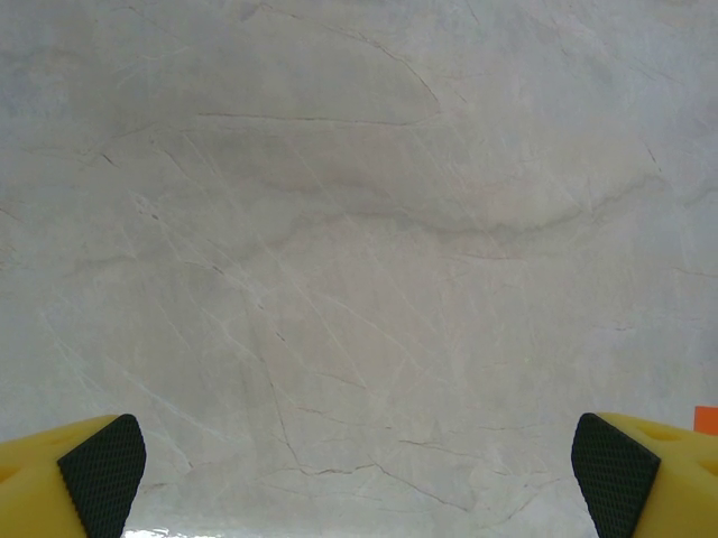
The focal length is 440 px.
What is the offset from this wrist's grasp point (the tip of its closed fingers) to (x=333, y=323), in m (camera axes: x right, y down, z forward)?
(-0.009, -0.011, 0.108)

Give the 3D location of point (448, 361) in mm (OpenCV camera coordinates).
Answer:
(48, 46, 222)

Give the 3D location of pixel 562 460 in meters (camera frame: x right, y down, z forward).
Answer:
(0.119, 0.107, 0.247)

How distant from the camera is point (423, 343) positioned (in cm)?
21.7

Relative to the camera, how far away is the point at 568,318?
252mm

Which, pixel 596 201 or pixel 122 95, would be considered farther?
pixel 596 201

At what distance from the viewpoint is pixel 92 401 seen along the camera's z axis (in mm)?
165

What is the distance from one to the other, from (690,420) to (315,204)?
285 mm

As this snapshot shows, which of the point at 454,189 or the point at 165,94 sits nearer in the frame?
the point at 165,94

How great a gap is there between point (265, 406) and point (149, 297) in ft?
0.22

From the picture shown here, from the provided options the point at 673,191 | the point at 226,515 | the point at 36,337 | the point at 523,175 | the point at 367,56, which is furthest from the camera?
the point at 673,191

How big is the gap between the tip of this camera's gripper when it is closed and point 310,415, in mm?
109

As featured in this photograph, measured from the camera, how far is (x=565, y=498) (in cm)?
24.7

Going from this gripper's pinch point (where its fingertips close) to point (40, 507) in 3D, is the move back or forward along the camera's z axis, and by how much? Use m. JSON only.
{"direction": "back", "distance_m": 0.028}

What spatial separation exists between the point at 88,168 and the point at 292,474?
0.495 feet

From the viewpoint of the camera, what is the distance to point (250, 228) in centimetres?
18.9

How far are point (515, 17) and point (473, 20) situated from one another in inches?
1.16

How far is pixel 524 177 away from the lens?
24.4 cm

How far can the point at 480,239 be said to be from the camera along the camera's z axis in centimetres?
23.2

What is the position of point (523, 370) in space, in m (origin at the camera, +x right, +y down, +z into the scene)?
(0.093, 0.054, 0.239)

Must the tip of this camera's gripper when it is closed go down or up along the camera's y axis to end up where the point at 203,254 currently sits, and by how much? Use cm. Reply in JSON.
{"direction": "up", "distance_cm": 4.2}

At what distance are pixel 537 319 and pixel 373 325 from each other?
0.328 ft

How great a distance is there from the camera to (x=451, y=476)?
220 millimetres

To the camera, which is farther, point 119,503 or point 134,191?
point 134,191

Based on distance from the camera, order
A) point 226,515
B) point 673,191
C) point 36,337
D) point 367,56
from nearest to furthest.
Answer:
1. point 36,337
2. point 226,515
3. point 367,56
4. point 673,191

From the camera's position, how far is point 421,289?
0.22m

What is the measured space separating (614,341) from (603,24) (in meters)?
0.20
